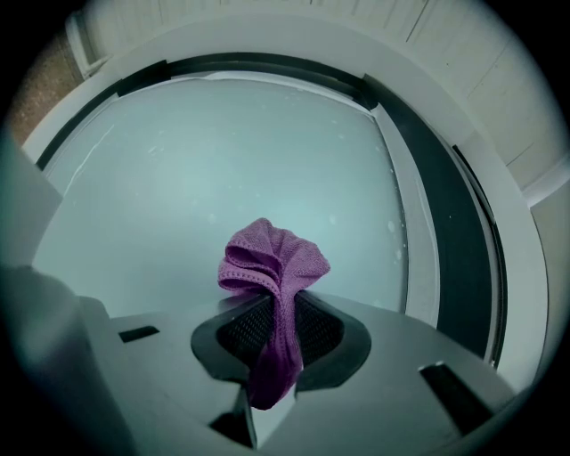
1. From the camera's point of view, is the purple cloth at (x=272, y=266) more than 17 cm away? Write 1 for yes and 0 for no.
0
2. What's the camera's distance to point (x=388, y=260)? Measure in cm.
15.4 cm
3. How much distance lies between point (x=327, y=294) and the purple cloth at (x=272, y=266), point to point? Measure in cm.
7.2 cm
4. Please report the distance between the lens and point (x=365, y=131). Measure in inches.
11.2 in
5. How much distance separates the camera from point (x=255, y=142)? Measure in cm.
19.3 cm
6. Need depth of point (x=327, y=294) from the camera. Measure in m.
0.128 m
